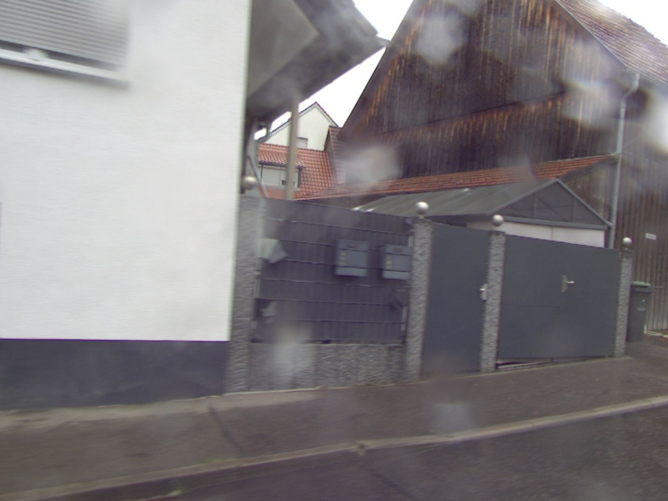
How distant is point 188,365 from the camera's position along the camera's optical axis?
536 cm

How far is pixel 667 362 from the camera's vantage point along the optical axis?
849cm

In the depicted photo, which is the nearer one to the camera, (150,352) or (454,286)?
(150,352)

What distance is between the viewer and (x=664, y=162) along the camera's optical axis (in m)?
12.6

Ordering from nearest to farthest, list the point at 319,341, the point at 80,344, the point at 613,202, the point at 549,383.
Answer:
1. the point at 80,344
2. the point at 319,341
3. the point at 549,383
4. the point at 613,202

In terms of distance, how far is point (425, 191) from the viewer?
12.7 metres

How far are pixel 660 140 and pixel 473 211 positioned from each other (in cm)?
748

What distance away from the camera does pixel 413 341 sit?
673cm

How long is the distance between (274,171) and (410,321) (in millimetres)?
27034

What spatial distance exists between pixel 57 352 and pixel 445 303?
14.2ft

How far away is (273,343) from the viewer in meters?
5.93

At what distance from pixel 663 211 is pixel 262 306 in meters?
10.7

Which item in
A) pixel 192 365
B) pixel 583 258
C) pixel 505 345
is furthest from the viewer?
pixel 583 258

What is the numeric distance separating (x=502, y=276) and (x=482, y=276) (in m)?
0.37

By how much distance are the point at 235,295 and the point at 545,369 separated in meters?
4.48

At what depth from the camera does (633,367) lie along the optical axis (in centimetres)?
795

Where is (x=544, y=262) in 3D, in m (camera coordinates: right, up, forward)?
(2.97, -0.16, 7.95)

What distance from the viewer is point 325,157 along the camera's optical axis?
3583cm

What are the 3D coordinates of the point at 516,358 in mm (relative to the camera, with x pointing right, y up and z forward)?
(2607, -1476, 7987)

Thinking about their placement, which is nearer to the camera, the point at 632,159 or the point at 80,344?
the point at 80,344

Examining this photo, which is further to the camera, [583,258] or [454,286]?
[583,258]

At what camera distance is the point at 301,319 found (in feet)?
19.9

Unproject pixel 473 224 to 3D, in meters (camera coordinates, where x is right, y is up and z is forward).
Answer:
(1.91, 0.34, 7.77)
